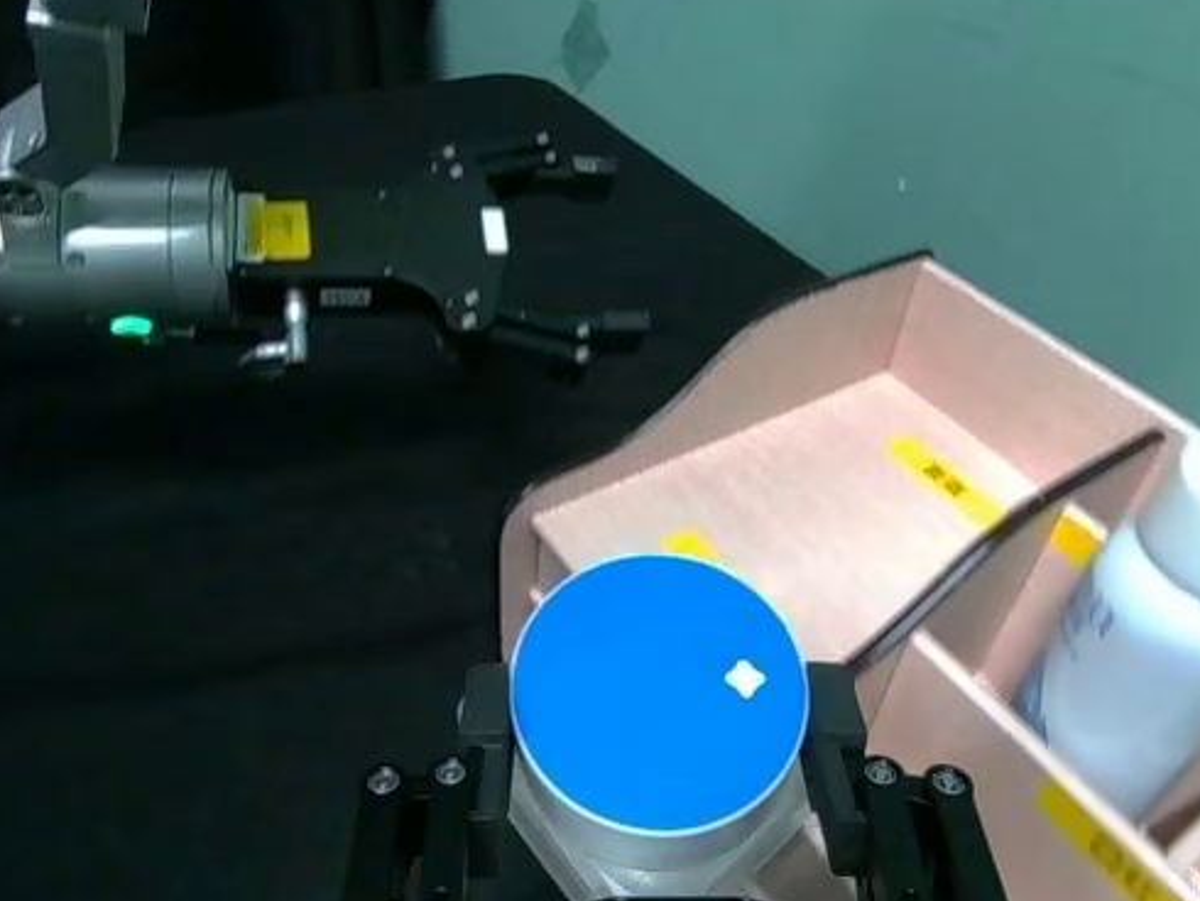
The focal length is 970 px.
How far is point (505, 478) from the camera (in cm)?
45.5
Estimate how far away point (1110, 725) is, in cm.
23.4
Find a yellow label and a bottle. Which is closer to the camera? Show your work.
Yellow label: at (280, 224), depth ≈ 34.3 cm
Bottle: at (1184, 615), depth ≈ 21.0 cm
Comparison: 21.0 < 34.3
Closer to the camera: bottle
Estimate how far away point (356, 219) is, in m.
0.351
